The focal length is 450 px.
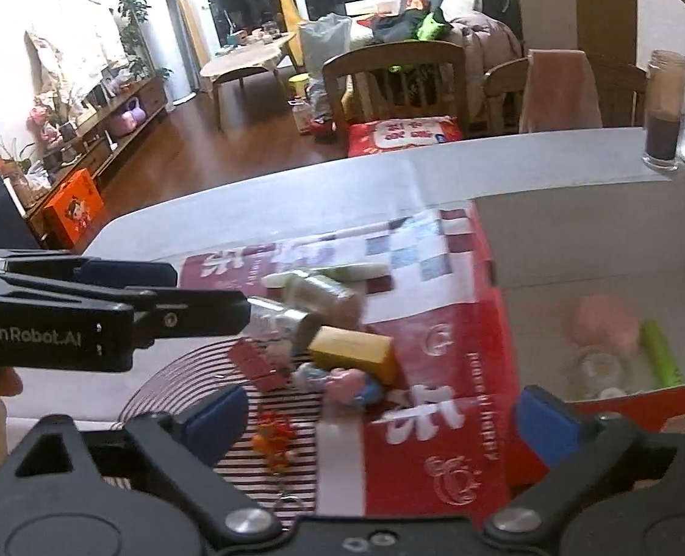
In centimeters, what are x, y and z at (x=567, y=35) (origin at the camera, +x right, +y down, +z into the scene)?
(106.8, -120.2, 179.1)

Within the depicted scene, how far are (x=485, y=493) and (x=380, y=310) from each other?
0.708 feet

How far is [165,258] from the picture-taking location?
24.77 inches

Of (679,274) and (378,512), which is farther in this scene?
(679,274)

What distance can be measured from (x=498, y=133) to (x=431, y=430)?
904 millimetres

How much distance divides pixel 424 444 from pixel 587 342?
16.3 centimetres

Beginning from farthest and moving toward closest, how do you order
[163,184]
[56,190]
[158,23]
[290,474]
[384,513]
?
[158,23], [163,184], [56,190], [290,474], [384,513]

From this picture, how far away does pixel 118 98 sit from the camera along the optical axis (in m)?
3.452

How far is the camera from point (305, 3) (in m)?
4.166

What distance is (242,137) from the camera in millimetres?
3093

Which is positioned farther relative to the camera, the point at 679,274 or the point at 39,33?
the point at 39,33

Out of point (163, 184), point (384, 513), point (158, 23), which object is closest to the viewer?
point (384, 513)

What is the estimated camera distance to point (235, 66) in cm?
318.2

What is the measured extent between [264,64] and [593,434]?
3.468 meters

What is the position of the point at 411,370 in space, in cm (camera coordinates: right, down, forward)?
(5.9, 8.0, 38.7)

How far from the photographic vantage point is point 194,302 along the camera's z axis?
16.1 cm

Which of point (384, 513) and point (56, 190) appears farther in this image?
point (56, 190)

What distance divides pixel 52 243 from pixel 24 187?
39.7 cm

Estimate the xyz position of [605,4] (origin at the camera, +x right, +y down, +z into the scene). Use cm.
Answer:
(124.9, -136.3, 165.4)

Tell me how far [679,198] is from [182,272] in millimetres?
592

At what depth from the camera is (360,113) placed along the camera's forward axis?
1.928 metres

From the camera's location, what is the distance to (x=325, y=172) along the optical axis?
71.8cm

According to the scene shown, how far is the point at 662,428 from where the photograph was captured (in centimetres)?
21.4
